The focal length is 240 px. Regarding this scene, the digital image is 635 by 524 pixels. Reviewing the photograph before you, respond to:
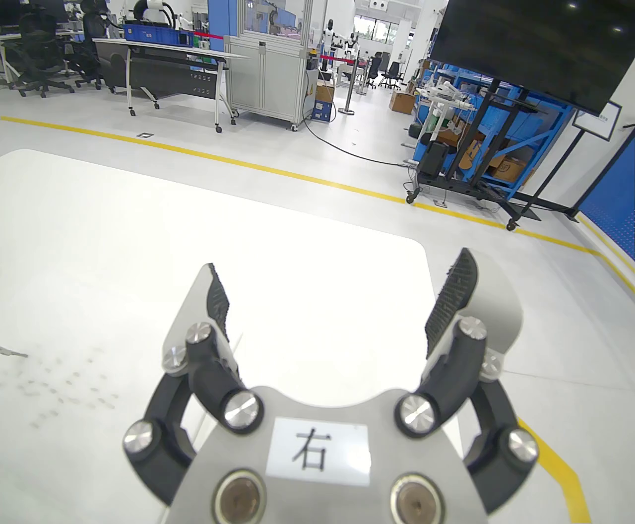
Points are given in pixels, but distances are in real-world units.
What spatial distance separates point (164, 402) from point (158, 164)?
7.888 ft

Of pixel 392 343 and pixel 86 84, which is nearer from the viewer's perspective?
pixel 392 343

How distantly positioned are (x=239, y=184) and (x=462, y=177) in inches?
87.61

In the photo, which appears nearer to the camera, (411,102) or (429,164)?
(429,164)

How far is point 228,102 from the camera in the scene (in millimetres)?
2933

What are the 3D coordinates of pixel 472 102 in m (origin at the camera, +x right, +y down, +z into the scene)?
(1.663, -1.612, 2.520)

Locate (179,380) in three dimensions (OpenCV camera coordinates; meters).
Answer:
(-0.047, 0.044, 0.076)

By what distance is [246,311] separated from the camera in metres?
0.32

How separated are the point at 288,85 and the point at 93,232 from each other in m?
3.14

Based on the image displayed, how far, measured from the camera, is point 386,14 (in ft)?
16.69

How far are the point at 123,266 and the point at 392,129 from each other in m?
4.50

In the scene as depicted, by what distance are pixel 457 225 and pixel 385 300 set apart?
1937 mm

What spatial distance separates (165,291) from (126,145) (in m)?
2.58

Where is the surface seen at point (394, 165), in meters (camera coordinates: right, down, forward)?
(0.875, -0.992, 2.794)

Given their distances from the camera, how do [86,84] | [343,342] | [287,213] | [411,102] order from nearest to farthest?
[343,342] → [287,213] → [86,84] → [411,102]

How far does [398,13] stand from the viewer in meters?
5.04

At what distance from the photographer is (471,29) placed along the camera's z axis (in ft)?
4.74

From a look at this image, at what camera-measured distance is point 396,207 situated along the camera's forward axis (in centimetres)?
206.5

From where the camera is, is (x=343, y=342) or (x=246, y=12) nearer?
(x=343, y=342)

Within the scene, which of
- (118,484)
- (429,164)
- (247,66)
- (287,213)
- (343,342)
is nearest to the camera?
(118,484)

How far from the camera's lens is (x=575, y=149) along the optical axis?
209.6cm

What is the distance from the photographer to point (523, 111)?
188.7cm

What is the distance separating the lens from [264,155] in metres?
2.39
